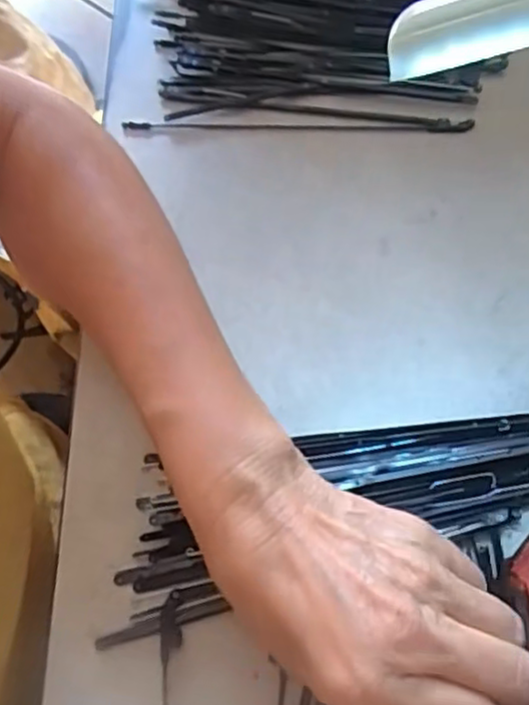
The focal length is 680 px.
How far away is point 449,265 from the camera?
14.68 inches

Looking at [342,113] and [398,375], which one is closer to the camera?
[398,375]

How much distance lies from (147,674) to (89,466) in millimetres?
92

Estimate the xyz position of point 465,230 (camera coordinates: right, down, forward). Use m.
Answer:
(0.113, -0.069, 0.380)

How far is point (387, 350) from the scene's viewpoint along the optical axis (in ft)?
1.134

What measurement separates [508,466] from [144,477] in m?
0.164

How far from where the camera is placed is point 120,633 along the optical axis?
0.286m

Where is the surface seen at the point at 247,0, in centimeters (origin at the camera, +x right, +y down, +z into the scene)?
(-1.1, -22.8, 43.4)

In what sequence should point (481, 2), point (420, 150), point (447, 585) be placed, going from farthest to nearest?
point (420, 150)
point (447, 585)
point (481, 2)

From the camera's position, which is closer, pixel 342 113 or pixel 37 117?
pixel 37 117

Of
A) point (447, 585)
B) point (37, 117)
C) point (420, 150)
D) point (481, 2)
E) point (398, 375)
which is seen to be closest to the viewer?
point (481, 2)

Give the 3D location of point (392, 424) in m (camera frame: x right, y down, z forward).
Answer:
(0.060, 0.034, 0.320)

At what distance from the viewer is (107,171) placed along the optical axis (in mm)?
289

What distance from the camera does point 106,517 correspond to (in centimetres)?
30.7

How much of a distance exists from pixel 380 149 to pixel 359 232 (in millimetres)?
60

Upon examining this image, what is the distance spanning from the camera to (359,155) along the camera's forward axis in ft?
1.313

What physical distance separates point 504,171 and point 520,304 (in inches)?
3.47

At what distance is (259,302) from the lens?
36.4 cm

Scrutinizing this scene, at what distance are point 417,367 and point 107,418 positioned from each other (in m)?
0.154

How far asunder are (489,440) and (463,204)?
0.480ft

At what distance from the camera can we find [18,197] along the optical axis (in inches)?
11.14

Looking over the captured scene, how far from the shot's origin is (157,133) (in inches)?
15.84

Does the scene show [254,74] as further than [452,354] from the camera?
Yes
